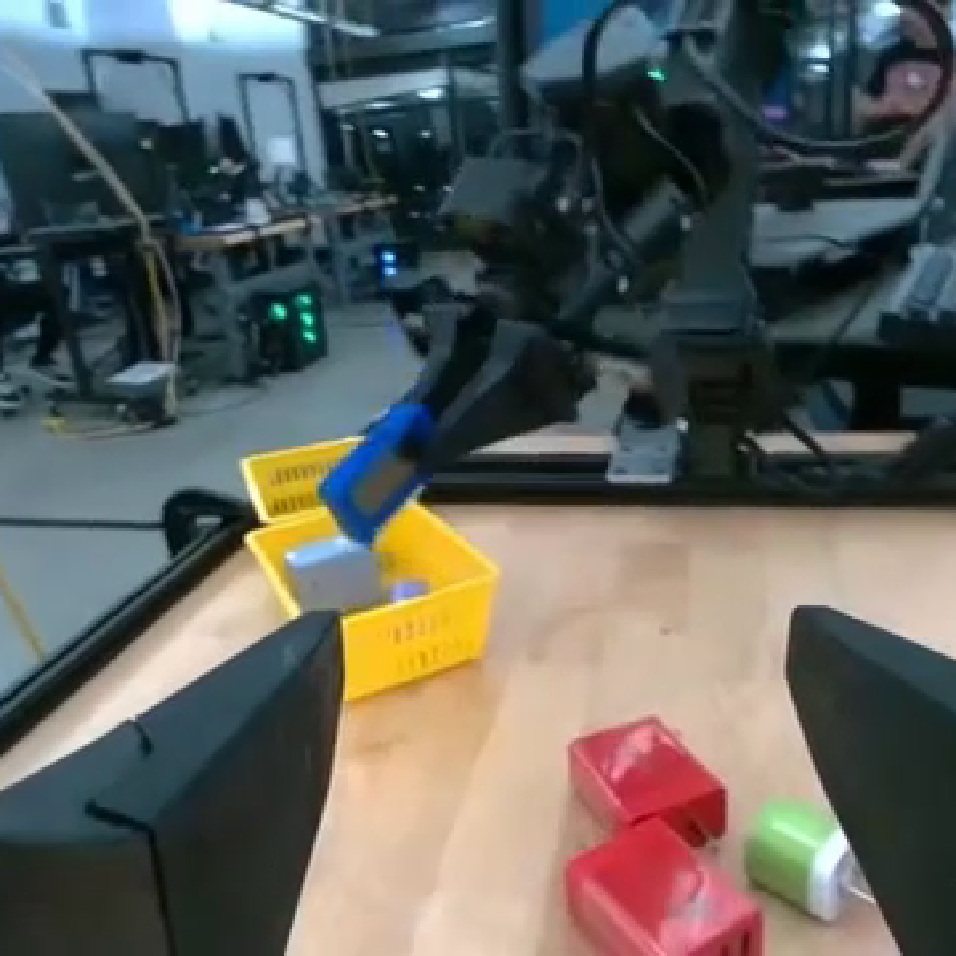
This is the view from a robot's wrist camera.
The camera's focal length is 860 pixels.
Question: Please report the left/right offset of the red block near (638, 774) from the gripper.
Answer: right by 5.4 centimetres

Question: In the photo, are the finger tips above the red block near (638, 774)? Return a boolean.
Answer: true

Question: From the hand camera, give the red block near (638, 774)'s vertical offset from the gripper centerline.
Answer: down by 17.9 centimetres

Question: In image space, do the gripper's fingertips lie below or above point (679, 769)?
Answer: above

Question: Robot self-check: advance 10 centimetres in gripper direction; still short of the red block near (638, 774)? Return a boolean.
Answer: true

